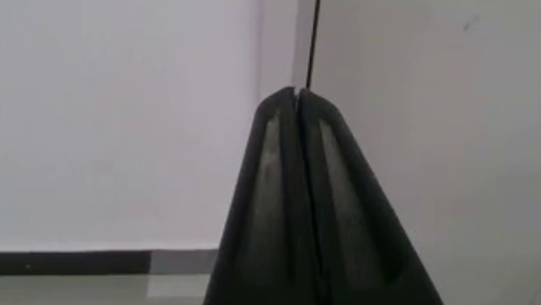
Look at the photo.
[request] Work out how far the point at x=58, y=117 is from the camera's viewpoint.
[reply] Approx. 0.656 m.
[request] Report the depth value at the point at x=143, y=147.
[reply] Approx. 0.698 m.
[request] Would you say the point at x=131, y=149 or the point at x=345, y=58 is farther from the camera?
[reply] The point at x=131, y=149.
[request] Work out how far the point at x=312, y=11 is from the camera's viewpoint.
[reply] Approx. 0.270 m.
[request] The point at x=491, y=9 further away than the point at x=204, y=112? Answer yes or no.
[reply] No.
